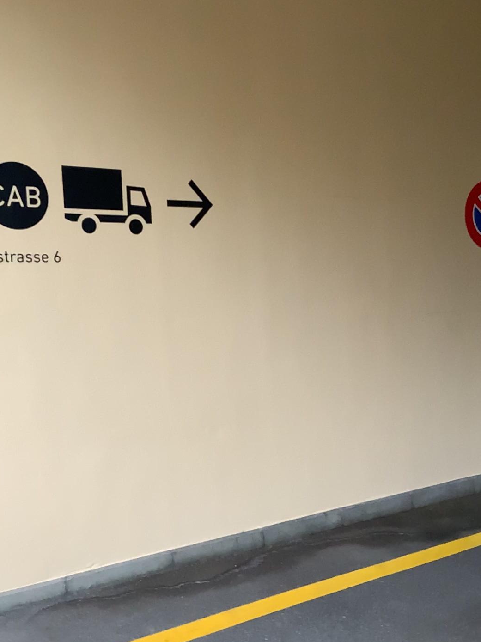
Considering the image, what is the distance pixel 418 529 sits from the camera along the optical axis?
4543mm

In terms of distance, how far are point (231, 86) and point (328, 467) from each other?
245 cm

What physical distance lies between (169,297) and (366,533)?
6.31 feet

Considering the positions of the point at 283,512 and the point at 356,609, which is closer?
the point at 356,609

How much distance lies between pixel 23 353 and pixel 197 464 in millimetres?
1223

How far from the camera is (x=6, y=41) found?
3612 millimetres

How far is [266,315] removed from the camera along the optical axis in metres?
4.50

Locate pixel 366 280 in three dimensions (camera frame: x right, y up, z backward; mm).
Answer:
(840, 267, -4945)

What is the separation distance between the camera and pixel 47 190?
3728mm

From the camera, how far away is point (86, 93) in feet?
12.6

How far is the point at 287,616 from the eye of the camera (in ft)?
11.0

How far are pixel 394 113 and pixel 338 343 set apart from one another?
63.2 inches

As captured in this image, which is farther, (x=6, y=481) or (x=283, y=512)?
(x=283, y=512)

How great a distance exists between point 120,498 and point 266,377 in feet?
3.82

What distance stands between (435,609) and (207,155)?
270 centimetres

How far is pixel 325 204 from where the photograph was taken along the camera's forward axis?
475 centimetres

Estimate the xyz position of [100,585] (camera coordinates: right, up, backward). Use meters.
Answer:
(-0.74, -1.40, -3.76)

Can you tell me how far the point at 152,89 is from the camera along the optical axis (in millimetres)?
4072

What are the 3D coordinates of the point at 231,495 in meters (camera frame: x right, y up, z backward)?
(-0.05, -1.05, -4.35)

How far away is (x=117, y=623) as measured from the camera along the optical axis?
331 cm
